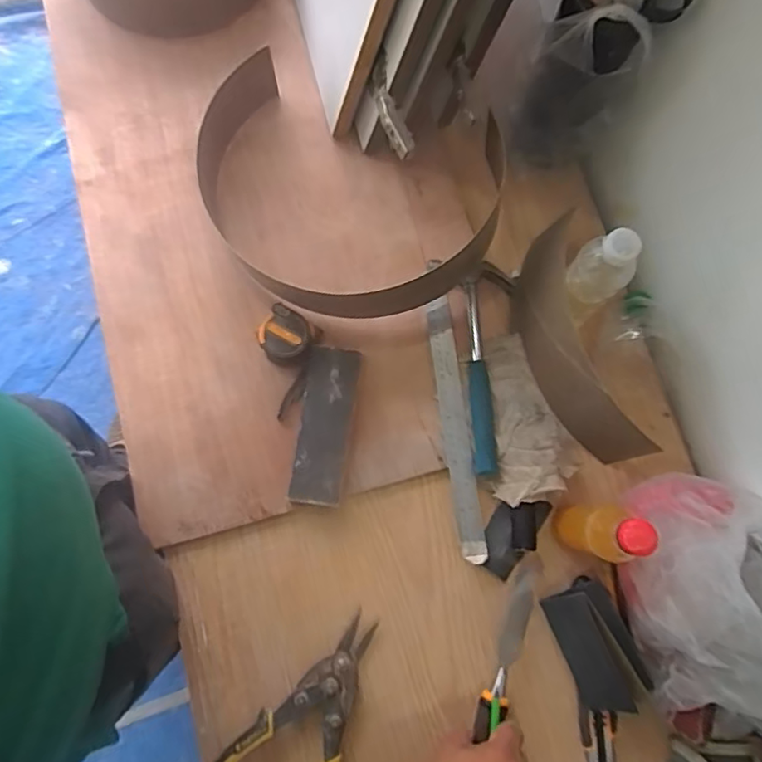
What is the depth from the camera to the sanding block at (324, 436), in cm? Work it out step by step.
Edges: (337, 347), (313, 505)
Physical span across the view: about 17.9 cm
Span in the image = sqrt((337 - 313)^2 + (505 - 347)^2) = 160 px
Focal length: about 590 px
Distance from the camera = focal length * physical span / span in the image = 590 * 17.9 / 160 = 66.0 cm
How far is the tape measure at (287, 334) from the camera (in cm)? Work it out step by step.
Edges: (262, 323), (308, 351)
Physical span across the view: about 6.2 cm
Span in the image = sqrt((308 - 262)^2 + (351 - 323)^2) = 54 px
Distance from the camera = focal length * physical span / span in the image = 590 * 6.2 / 54 = 67.7 cm
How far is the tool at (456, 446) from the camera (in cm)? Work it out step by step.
Edges: (435, 301), (474, 565)
Physical span across the view: about 30.5 cm
Span in the image = sqrt((474 - 435)^2 + (565 - 301)^2) = 267 px
Distance from the camera = focal length * physical span / span in the image = 590 * 30.5 / 267 = 67.4 cm
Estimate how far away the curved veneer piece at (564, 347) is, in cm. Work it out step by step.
Edges: (536, 238), (619, 462)
Physical span across the view: about 26.6 cm
Span in the image = sqrt((619 - 536)^2 + (462 - 238)^2) = 239 px
Distance from the camera = focal length * physical span / span in the image = 590 * 26.6 / 239 = 65.7 cm
